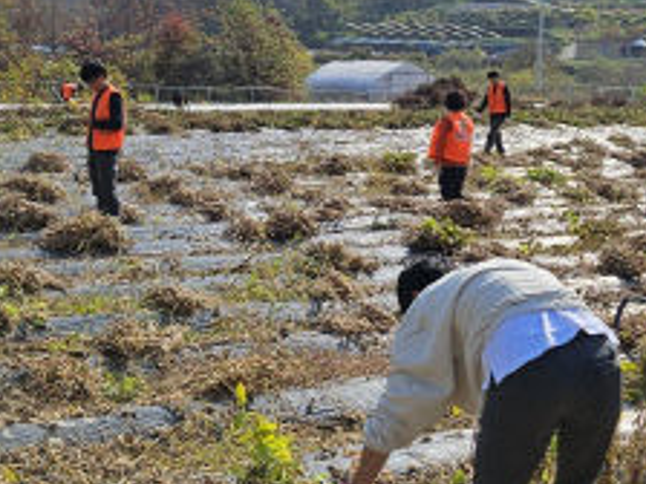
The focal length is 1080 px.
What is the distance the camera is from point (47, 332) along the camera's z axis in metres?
6.83

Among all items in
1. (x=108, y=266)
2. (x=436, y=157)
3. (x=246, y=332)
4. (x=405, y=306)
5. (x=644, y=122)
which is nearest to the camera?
(x=405, y=306)

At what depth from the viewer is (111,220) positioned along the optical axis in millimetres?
9461

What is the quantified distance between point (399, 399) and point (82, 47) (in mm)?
50458

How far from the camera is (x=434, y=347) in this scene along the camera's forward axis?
3237mm

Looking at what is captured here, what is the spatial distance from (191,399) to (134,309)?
1.88m

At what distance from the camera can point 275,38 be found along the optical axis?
158 ft

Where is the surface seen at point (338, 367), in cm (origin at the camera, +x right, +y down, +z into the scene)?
(10, 72, 624)

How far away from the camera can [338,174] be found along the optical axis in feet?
46.8

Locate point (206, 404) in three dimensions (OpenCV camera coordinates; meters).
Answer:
(-0.58, 0.83, 5.58)

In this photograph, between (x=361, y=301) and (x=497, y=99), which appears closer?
(x=361, y=301)

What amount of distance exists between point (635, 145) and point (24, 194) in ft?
37.7

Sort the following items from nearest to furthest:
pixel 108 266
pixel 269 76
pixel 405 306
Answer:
pixel 405 306
pixel 108 266
pixel 269 76

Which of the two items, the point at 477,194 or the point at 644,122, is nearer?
the point at 477,194

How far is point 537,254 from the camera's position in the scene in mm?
9491

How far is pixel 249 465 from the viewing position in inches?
174

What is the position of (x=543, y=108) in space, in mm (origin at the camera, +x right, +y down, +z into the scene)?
(6150, -3718, 29475)

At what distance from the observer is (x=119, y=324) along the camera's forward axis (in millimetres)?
6590

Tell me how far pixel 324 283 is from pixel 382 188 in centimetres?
514

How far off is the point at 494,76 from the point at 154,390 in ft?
38.5

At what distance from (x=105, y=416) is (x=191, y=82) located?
38556 millimetres

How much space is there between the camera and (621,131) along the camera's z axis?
2320 cm

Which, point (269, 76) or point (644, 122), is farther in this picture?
point (269, 76)
